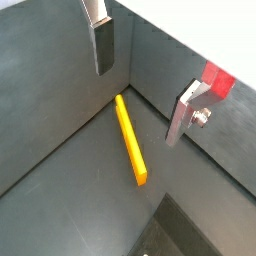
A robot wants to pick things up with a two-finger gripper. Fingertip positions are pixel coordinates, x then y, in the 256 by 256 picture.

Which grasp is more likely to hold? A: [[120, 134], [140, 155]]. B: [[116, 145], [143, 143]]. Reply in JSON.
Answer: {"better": "B", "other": "finger_hits_object"}

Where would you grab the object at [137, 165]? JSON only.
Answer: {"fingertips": [[120, 143], [136, 137]]}

